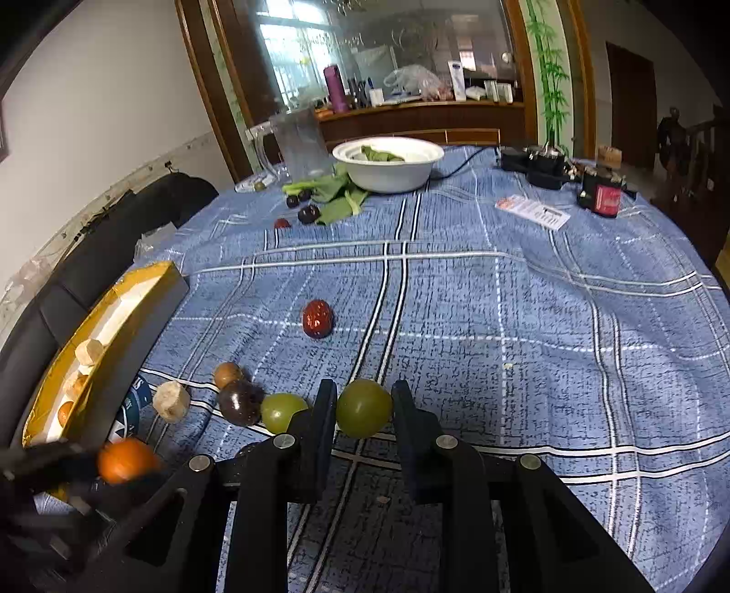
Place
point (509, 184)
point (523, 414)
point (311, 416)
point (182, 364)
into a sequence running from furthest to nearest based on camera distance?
point (509, 184)
point (182, 364)
point (523, 414)
point (311, 416)

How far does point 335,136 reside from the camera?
973 mm

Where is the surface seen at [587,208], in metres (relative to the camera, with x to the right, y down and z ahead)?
(0.285, -0.133, 0.246)

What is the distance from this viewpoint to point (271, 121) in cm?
37.1

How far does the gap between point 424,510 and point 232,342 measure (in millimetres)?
180

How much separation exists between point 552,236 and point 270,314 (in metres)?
0.27

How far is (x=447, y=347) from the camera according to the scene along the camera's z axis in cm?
16.6

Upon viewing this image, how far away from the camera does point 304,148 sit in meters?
0.40

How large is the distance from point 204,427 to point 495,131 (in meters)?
1.12

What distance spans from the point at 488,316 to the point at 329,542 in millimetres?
165

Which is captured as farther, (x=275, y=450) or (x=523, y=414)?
(x=523, y=414)

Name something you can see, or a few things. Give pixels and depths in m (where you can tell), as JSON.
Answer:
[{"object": "green round fruit", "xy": [364, 418], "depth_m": 0.118}, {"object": "card", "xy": [534, 212], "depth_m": 0.259}, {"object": "red box", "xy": [605, 196]}, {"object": "red date", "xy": [317, 319], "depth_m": 0.188}, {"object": "dark plum", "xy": [238, 402], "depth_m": 0.145}, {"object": "white bowl", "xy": [388, 164], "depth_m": 0.291}]

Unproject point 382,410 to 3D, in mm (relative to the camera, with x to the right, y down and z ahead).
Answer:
(10, 44, 122)

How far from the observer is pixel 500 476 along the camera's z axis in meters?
0.06

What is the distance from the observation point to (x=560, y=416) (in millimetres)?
114

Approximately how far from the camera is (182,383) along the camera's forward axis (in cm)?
18.9

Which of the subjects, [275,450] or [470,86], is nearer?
[275,450]

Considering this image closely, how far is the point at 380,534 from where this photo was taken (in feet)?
0.32
